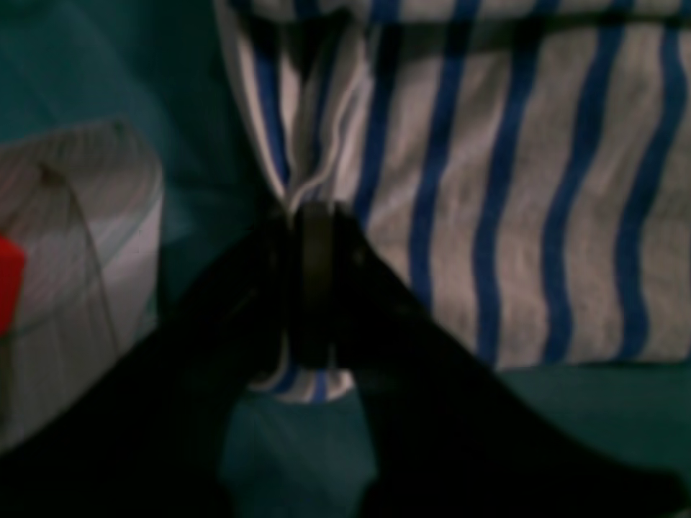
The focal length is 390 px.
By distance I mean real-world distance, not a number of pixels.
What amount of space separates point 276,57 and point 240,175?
0.033 metres

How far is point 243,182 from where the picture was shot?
0.369ft

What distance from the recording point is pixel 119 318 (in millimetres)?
120

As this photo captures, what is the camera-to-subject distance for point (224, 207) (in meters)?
0.114

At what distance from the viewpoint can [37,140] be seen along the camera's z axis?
10.9 centimetres

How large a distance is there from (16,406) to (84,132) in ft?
0.332

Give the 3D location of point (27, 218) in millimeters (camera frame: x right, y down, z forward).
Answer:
(-101, -13, 114)

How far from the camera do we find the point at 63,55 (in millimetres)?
104

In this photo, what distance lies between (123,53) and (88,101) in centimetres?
1.7

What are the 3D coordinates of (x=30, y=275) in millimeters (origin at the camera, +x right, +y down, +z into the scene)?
(-103, 6, 118)

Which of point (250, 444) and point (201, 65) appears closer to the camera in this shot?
point (201, 65)

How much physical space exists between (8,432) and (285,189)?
13.8 cm

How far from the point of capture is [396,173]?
0.109 m

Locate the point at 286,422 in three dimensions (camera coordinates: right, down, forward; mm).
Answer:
(-20, 54, 127)

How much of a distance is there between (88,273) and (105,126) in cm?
4.6

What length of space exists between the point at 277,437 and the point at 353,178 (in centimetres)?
8.8

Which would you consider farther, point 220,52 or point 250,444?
point 250,444

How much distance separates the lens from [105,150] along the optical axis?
11.0 centimetres

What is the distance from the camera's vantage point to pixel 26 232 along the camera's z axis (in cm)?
11.5

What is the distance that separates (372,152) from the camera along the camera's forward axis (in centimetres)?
10.8

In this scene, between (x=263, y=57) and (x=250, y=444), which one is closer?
(x=263, y=57)
